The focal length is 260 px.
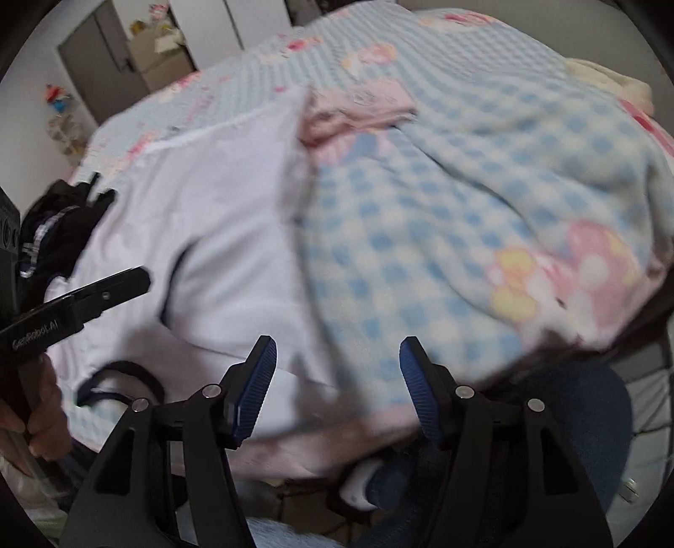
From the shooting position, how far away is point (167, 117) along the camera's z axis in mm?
328

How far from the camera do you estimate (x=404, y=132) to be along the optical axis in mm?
196

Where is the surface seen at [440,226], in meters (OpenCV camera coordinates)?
(0.059, -0.027, 0.136)

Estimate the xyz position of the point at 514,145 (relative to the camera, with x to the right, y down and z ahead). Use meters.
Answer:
(0.122, -0.088, 0.129)

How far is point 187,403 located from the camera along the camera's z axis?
0.216ft

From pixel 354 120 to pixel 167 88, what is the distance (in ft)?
2.022

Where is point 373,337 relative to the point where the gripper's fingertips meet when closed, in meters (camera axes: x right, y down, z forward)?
(0.018, -0.005, -0.001)

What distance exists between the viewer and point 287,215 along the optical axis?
0.165m

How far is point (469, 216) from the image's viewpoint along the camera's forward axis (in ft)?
0.481

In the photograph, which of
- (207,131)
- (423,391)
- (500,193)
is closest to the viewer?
(423,391)

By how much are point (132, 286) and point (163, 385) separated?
0.228 feet

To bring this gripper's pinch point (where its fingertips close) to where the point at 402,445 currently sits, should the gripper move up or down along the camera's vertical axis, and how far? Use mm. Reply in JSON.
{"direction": "down", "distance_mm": 51}

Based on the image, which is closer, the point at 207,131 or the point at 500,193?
the point at 500,193

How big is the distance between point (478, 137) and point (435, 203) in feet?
0.235

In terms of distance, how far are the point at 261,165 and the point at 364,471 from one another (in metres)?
0.210

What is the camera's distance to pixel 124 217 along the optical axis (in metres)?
0.217

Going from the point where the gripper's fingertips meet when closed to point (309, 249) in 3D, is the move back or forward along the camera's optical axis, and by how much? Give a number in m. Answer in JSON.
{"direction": "forward", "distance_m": 0.027}

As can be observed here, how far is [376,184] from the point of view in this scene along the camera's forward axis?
154 mm

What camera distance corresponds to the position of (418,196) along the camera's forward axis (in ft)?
0.487

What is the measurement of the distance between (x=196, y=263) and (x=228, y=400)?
0.114 meters

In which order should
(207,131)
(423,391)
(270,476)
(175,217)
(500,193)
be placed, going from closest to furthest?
(423,391)
(270,476)
(500,193)
(175,217)
(207,131)

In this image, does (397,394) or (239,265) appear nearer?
(397,394)

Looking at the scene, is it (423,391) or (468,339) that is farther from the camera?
(468,339)

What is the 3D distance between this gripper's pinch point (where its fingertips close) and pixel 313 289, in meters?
0.036

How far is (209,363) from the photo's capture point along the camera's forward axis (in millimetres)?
136

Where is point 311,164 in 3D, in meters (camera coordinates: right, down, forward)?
(-0.020, -0.089, 0.194)

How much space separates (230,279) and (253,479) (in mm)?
119
